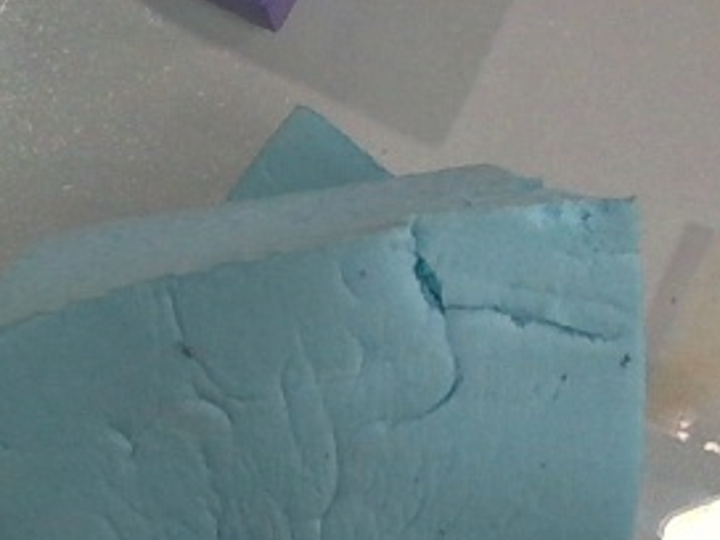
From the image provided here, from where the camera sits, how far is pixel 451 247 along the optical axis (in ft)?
0.259

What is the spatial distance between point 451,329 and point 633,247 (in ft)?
0.047

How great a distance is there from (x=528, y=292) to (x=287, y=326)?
0.058ft

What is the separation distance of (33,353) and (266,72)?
154 mm

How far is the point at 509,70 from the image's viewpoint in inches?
8.76

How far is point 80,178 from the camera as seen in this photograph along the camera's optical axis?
0.735ft

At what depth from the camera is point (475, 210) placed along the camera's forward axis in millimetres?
80

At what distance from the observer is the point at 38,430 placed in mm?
78

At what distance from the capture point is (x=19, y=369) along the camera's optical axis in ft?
0.253

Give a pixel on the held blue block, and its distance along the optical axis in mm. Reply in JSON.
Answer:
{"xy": [326, 514], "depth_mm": 81}

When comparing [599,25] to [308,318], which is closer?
[308,318]

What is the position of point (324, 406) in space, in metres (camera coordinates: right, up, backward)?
(-0.003, -0.010, -0.079)

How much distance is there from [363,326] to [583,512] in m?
0.022

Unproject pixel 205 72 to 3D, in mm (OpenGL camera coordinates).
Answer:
(-33, 42, -224)

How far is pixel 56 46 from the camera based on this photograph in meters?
0.226

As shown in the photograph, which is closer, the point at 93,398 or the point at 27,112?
the point at 93,398

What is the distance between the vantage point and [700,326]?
0.217 meters
